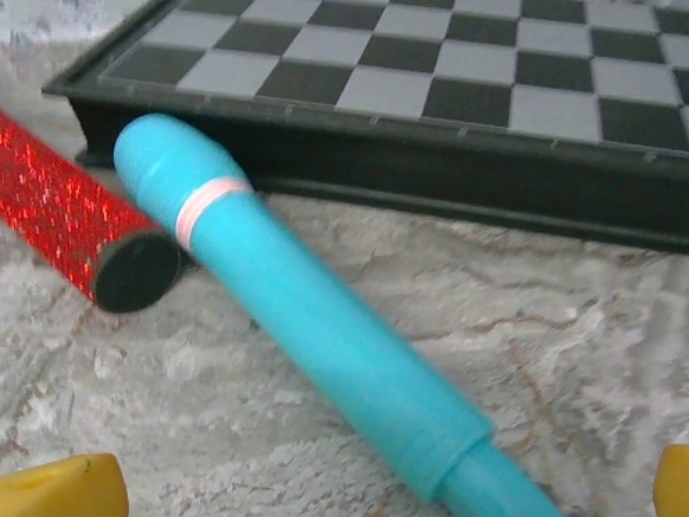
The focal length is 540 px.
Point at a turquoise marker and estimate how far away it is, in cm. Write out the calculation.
Position in the image: (328, 328)
Endpoints: (311, 378), (375, 315)
Size in the image = sqrt((375 - 311)^2 + (378 - 315)^2) = 90 px
Real size ≈ 3.0 cm
Depth = focal length * real size / size in the image = 540 * 3.0 / 90 = 18.0 cm
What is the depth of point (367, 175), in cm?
25.5
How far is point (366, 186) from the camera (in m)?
0.260
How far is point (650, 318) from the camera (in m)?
0.222
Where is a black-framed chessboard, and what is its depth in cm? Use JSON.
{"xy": [495, 64], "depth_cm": 27.9}
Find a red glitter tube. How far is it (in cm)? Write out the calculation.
Position in the image: (36, 196)
Endpoints: (10, 226), (69, 161)
Size in the image = sqrt((69 - 10)^2 + (226 - 161)^2) = 88 px
Real size ≈ 3.6 cm
Depth = focal length * real size / size in the image = 540 * 3.6 / 88 = 22.1 cm
